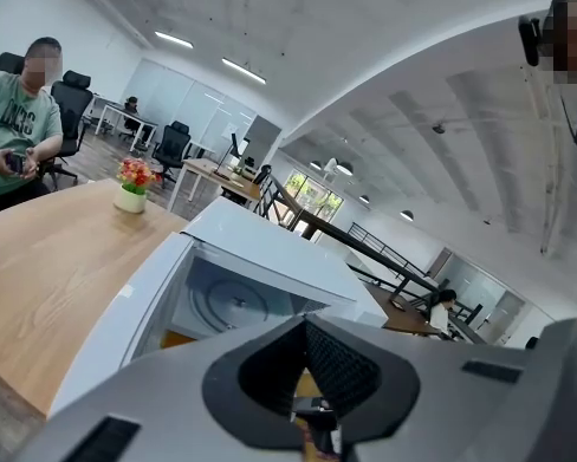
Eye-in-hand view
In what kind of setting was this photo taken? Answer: An open-plan office
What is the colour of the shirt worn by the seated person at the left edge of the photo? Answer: Light green
Depth-wise, the surface at [395, 85] or the microwave @ [261, 262]: which comes first? Answer: microwave @ [261, 262]
Work out which of the surface at [354, 212] and the surface at [339, 267] is closer to the camera. Answer: surface at [339, 267]
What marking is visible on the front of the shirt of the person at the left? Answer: Large dark lettering
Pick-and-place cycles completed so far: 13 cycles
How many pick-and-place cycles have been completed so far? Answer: 13 cycles
